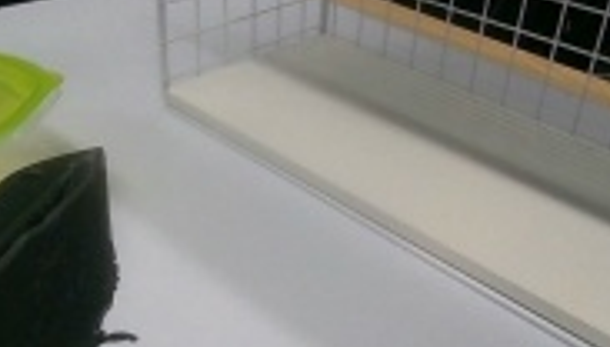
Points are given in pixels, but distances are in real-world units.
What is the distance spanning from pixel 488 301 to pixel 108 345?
172 mm

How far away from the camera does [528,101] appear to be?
0.517 metres

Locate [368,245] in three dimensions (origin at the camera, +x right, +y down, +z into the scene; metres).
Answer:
(0.033, 0.037, 0.372)

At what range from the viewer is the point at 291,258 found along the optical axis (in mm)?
358

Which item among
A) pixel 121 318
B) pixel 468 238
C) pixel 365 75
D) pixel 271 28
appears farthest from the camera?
pixel 271 28

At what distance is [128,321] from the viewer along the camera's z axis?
1.036ft

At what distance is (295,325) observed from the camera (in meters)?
0.320

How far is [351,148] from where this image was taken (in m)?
0.424

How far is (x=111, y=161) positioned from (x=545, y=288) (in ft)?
0.811

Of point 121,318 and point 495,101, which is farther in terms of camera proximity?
point 495,101

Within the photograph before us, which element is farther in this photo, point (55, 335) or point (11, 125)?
point (11, 125)

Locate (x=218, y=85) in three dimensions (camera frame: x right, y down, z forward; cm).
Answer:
(-5.8, -5.9, 48.7)

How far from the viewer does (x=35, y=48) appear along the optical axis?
0.549 metres

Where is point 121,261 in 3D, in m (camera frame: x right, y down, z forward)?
(-0.088, 0.042, 0.350)

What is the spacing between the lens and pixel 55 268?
0.263ft

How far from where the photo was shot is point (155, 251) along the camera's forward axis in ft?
1.171

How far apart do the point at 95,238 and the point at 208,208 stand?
0.300 meters

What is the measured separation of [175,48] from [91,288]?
1.610 feet

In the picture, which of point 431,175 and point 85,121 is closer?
point 431,175

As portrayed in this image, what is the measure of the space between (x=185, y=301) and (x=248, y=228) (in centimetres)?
6.2

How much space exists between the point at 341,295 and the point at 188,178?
0.407ft

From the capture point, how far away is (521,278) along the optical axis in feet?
1.089

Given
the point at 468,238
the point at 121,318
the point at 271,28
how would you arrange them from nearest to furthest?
1. the point at 121,318
2. the point at 468,238
3. the point at 271,28
